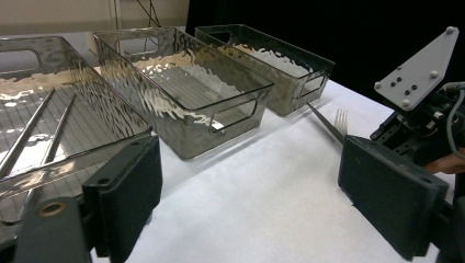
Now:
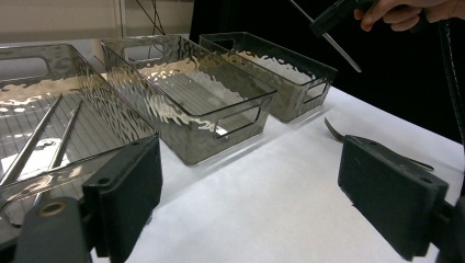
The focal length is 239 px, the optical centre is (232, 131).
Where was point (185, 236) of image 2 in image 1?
[181, 231]
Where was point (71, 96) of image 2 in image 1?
[64, 91]
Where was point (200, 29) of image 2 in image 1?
[196, 21]
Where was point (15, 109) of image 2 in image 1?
[6, 103]
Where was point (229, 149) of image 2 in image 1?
[225, 144]
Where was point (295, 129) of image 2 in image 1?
[292, 123]
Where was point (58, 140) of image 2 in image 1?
[51, 136]
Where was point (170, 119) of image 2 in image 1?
[165, 114]
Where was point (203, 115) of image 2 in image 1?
[199, 109]
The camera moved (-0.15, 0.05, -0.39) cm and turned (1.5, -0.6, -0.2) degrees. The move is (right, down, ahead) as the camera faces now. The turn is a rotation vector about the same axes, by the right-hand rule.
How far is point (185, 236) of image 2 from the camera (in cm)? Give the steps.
Same point in image 1: (181, 231)
Lens distortion: small
Corrected for the turn = (181, 231) rotated by (-1.5, 0.6, 0.2) degrees = (183, 238)
Disparity in x = 183 − 185 = -2 px, too small to triangulate
Depth ≈ 22.7 cm
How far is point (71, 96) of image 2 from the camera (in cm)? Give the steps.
Same point in image 1: (64, 91)
Lens distortion: small
Corrected for the turn = (64, 91) rotated by (-1.5, 0.6, 0.2) degrees = (69, 97)
Disparity in x = 69 − 71 = -2 px, too small to triangulate
Depth ≈ 37.1 cm
